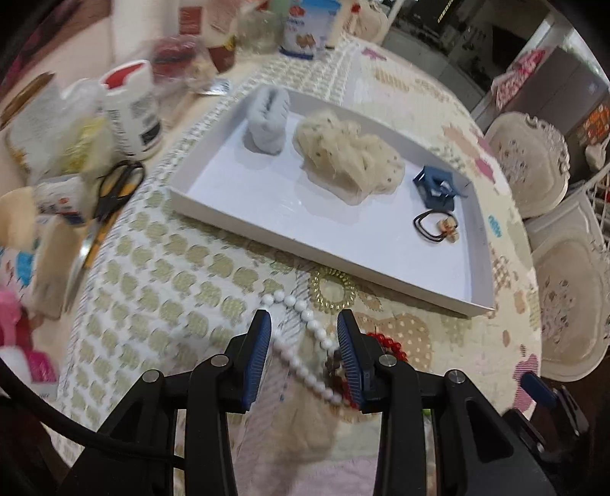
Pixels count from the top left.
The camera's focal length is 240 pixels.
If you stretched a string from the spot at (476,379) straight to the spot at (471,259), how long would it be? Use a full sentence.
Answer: Measured point to point, the spot at (476,379) and the spot at (471,259) are 15.2 centimeters apart.
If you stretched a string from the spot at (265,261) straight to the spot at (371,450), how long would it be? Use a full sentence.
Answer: Measured point to point, the spot at (265,261) and the spot at (371,450) are 19.5 centimeters apart.
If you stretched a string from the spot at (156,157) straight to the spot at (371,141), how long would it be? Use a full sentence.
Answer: Measured point to point, the spot at (156,157) and the spot at (371,141) are 24.6 centimeters apart.
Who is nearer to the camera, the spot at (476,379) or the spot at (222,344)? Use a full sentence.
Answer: For the spot at (476,379) versus the spot at (222,344), closer to the camera is the spot at (222,344).
